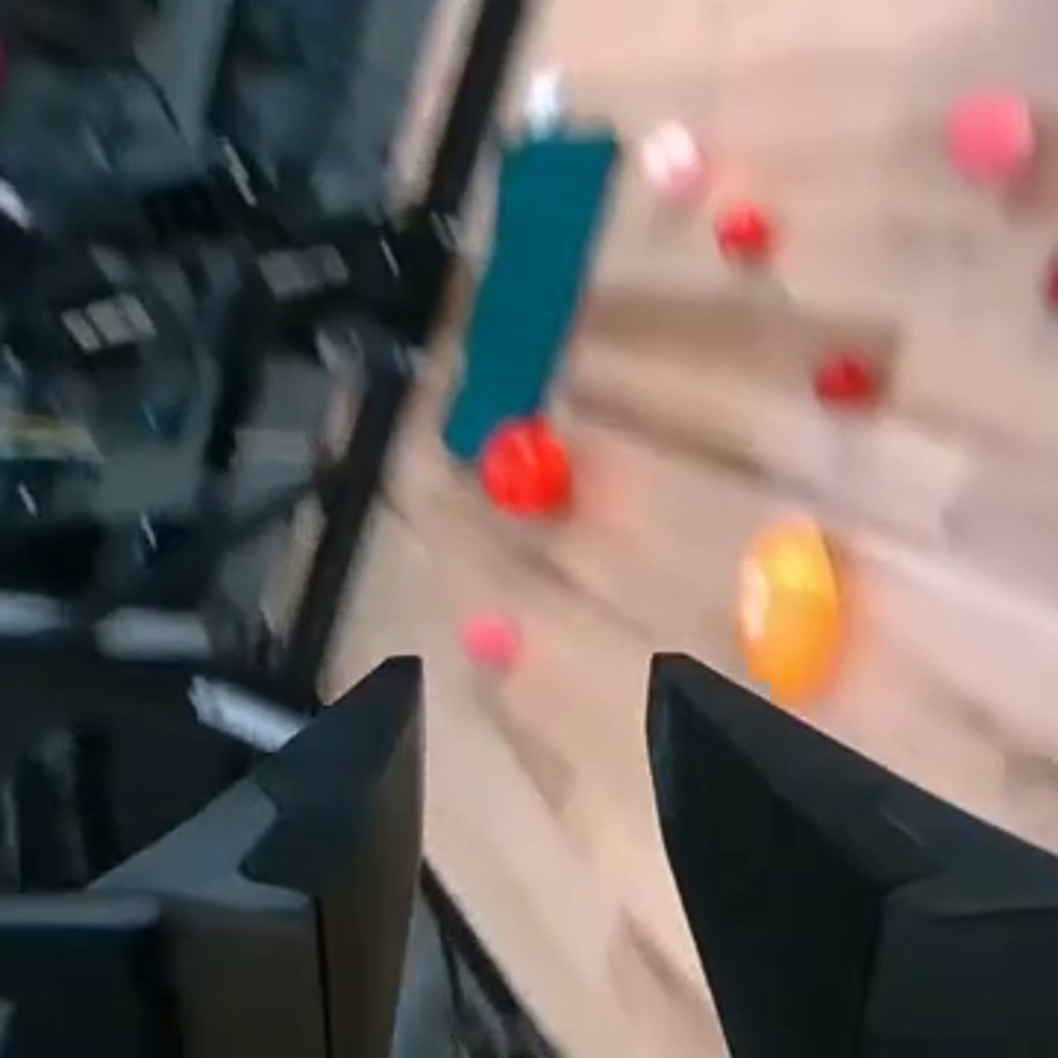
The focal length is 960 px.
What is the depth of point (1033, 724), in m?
0.330
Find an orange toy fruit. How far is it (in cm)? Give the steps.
Location: (789, 615)
Opposite edges: (739, 614), (841, 614)
Size in pixels = 841 - 739 = 102 px
True size ≈ 4.2 cm
Distance from the camera = focal length · true size / size in pixels = 960 · 4.2 / 102 = 39.5 cm
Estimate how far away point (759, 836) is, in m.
0.075
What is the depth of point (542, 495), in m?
0.574
